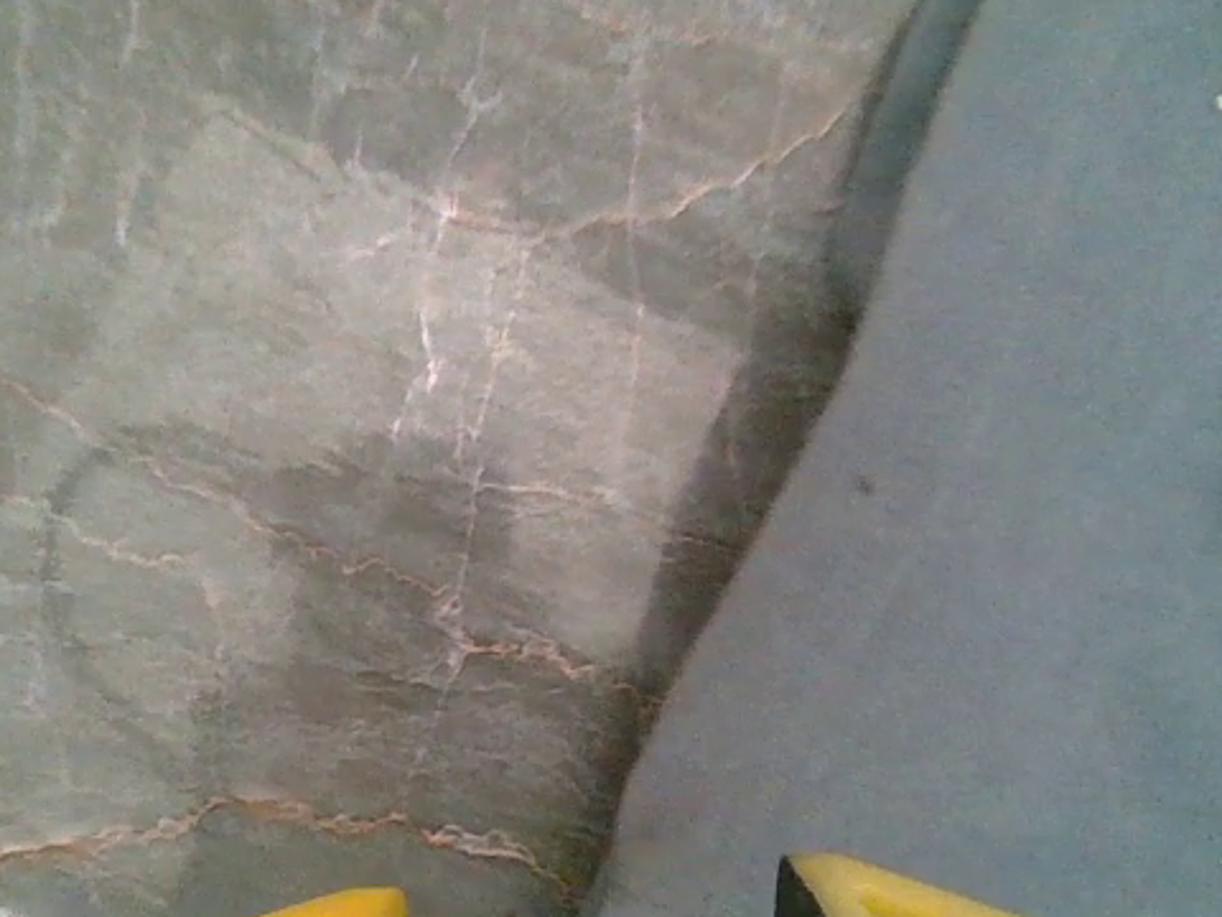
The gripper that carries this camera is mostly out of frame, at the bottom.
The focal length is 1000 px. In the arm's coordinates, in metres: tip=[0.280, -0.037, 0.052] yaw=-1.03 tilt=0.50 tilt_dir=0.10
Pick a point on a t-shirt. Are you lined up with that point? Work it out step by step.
T-shirt: pixel (1101, 487)
Spot straight below the gripper: (522, 794)
Error right in the image ≈ 0.089 m
Error up in the image ≈ 0.041 m
Image right, in the arm's axes = (cos(yaw), sin(yaw)) = (cos(-1.03), sin(-1.03)) = (0.515, -0.857)
Image up, in the arm's axes = (-sin(yaw), cos(yaw)) = (0.857, 0.515)
Move = error right * image right + error up * image up = 0.089 * (0.515, -0.857) + 0.041 * (0.857, 0.515) = (0.081, -0.055) m
New position = tip + move = (0.280, -0.037) + (0.081, -0.055) = (0.361, -0.092) m
Length of the move = sqrt(0.081^2 + (-0.055)^2) = 0.098 m
Lined up (within 0.02 m)? 0.098 >= 0.02, so no
